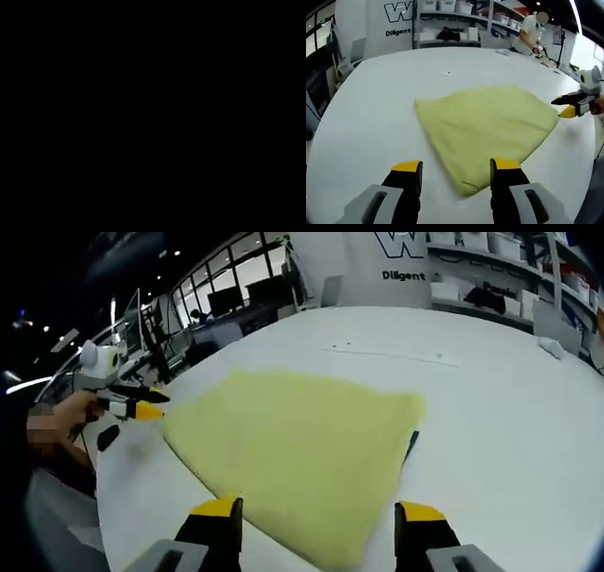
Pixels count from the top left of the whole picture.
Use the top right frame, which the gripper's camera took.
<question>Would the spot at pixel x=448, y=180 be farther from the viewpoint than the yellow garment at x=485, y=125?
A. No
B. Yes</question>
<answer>A. No</answer>
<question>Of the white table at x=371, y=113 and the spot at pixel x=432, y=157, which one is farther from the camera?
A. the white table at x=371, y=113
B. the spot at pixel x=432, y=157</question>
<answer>A. the white table at x=371, y=113</answer>
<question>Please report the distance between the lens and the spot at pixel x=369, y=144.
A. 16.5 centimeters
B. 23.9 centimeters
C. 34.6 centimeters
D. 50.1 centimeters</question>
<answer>A. 16.5 centimeters</answer>
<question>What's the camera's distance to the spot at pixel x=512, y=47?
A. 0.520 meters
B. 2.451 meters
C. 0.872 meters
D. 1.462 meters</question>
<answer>D. 1.462 meters</answer>
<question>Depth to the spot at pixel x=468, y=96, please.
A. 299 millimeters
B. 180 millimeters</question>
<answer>A. 299 millimeters</answer>
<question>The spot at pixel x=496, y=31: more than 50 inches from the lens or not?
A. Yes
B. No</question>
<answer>A. Yes</answer>
